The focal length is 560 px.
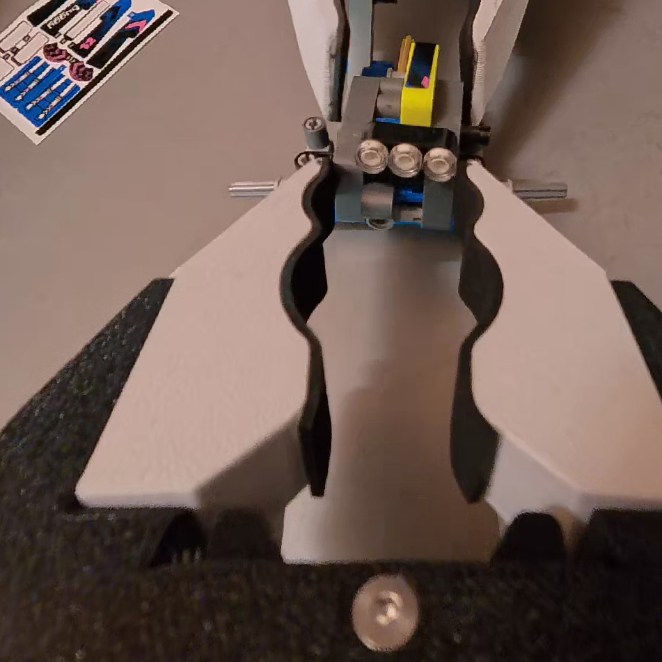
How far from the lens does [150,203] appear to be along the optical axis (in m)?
0.214

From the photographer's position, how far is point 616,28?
175 millimetres

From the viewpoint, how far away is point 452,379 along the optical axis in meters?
0.162

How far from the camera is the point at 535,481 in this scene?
0.224 feet

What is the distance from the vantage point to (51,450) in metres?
0.076

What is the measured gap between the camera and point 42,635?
6.1 centimetres

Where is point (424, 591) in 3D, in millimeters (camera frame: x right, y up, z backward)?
(9, -23, -56)

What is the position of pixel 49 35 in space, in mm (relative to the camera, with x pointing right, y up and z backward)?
(-133, 143, -262)

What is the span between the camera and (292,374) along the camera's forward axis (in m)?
0.081

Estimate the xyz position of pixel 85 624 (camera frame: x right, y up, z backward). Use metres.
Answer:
(-0.021, -0.025, -0.058)

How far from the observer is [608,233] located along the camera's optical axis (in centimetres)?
15.9

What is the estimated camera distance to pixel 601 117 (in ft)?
0.554
